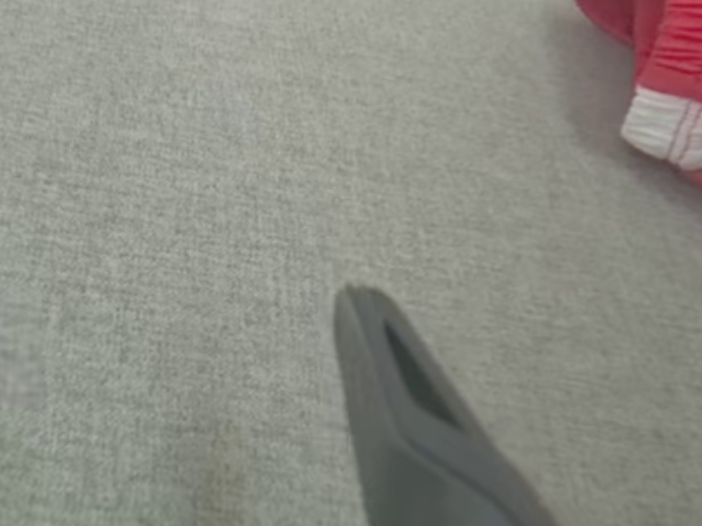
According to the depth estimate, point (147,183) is nineteen centimetres from the camera.
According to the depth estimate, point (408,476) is nine centimetres from the camera.
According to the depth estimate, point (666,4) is twenty-six centimetres from the camera.
